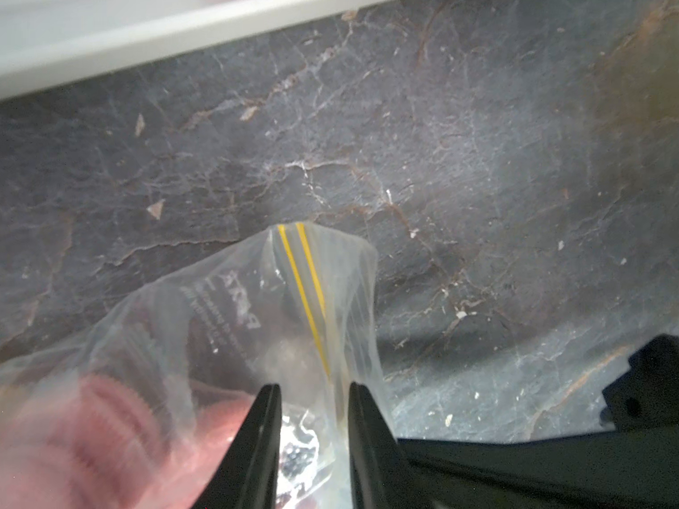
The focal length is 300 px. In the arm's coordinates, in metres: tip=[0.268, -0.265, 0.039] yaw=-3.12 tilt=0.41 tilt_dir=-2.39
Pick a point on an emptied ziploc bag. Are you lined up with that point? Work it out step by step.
Emptied ziploc bag: pixel (103, 422)
Spot straight below the gripper: (290, 354)
Error right in the picture ≈ -0.062 m
Error up in the picture ≈ -0.002 m
Picture right, in the arm's axes = (cos(yaw), sin(yaw)) = (cos(-3.12), sin(-3.12)) = (-1.000, -0.022)
Picture up, in the arm's axes = (-sin(yaw), cos(yaw)) = (0.022, -1.000)
Move = error right * picture right + error up * picture up = -0.062 * (-1.000, -0.022) + (-0.002) * (0.022, -1.000) = (0.062, 0.003) m
New position = tip + move = (0.268, -0.265) + (0.062, 0.003) = (0.330, -0.262) m
Distance to move = sqrt(0.062^2 + 0.003^2) = 0.062 m
Lined up (within 0.02 m)? 0.062 >= 0.02, so no
